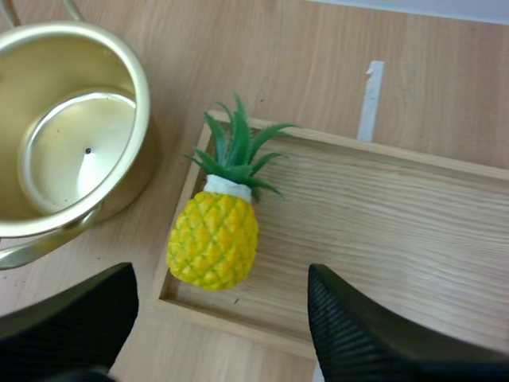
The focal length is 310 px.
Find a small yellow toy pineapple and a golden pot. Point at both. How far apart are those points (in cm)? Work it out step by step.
Small yellow toy pineapple: pixel (212, 243), depth ≈ 18.3 cm
Golden pot: pixel (78, 157), depth ≈ 27.8 cm
Offset across the image ≈ 14.9 cm
Depth offset = 27.8 − 18.3 = 9.5 cm
Distance = √(offset across the image² + depth offset²) = √(14.9² + 9.5²) = 17.7 cm
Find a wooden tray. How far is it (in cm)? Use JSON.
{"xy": [410, 226], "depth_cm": 23.1}
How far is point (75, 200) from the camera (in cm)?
26.6
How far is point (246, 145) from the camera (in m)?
0.203
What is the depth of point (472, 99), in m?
0.261
